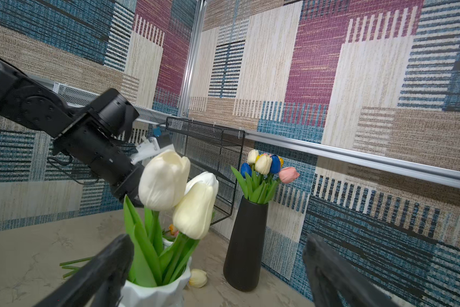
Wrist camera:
Input: Suppose a light puff of air blows the black vase at (241, 270) slightly toward the camera's right. Do the black vase at (241, 270) and the cream tulip at (162, 185) end up closer together or further apart?
Output: Further apart.
Input: Listing them left to right as the camera sees them, which should I name first, the cream tulip at (162, 185) or the black vase at (241, 270)?
Output: The cream tulip.
Input: If I'm setting the cream tulip at (162, 185) down, will it need less room than the black vase at (241, 270)?
Output: Yes.
Input: If claim one is that the black vase at (241, 270) is narrower than the cream tulip at (162, 185) and claim two is that the black vase at (241, 270) is wider than the cream tulip at (162, 185), which is accurate, claim one or claim two?
Output: Claim two.
